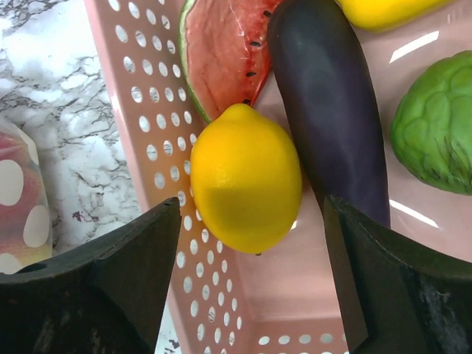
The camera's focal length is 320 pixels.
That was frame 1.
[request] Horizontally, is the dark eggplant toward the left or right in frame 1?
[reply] right
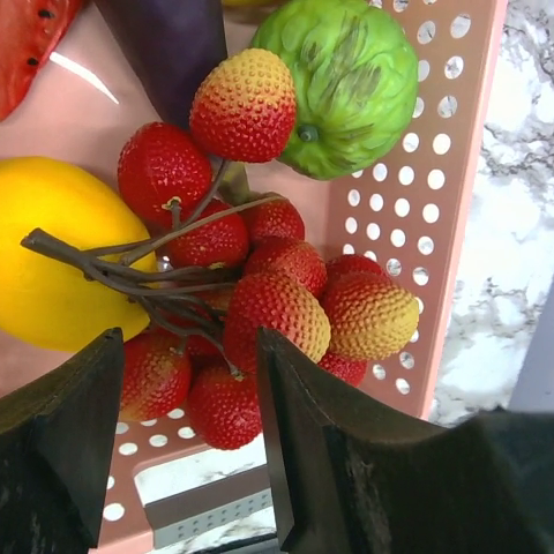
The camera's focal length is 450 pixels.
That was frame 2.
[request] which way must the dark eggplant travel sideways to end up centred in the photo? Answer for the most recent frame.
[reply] right
